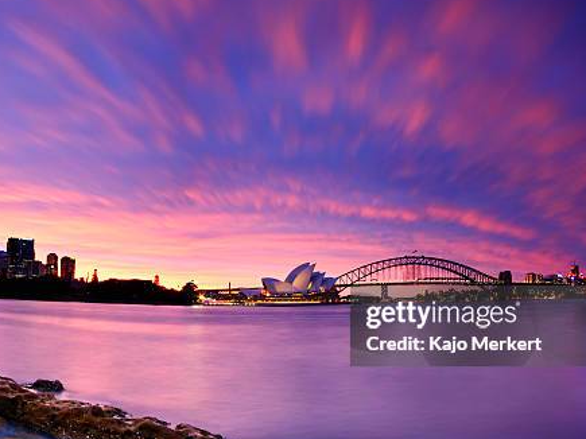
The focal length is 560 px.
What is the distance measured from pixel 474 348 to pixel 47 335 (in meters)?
36.1

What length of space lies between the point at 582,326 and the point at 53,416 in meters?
71.1

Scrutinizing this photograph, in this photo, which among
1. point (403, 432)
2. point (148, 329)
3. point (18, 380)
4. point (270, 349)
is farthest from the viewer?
point (148, 329)

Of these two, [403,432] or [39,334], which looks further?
[39,334]

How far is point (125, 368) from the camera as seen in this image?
28387 millimetres

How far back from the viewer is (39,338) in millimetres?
44883

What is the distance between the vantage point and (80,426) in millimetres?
11199

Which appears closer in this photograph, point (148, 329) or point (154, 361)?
point (154, 361)

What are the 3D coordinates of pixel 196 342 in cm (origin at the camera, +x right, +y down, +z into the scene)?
(-833, 1060, 4771)

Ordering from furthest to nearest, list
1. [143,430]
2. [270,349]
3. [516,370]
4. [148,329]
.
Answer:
[148,329] > [270,349] > [516,370] > [143,430]

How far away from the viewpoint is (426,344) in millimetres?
52549

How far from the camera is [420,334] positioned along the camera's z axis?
219 ft

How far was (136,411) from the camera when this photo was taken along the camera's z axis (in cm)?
1733

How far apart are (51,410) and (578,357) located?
33.7m

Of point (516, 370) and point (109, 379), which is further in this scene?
point (516, 370)

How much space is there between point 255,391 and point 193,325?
59.1 meters

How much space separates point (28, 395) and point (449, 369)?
2178 cm

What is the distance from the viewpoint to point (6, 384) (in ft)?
45.1

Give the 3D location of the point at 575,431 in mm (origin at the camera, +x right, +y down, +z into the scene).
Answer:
(7746, 5833, 15550)

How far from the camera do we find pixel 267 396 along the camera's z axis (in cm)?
2070

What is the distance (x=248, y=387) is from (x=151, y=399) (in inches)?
185

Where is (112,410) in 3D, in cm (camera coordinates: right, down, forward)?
(-389, 411, 1192)

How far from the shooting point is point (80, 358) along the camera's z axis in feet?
105
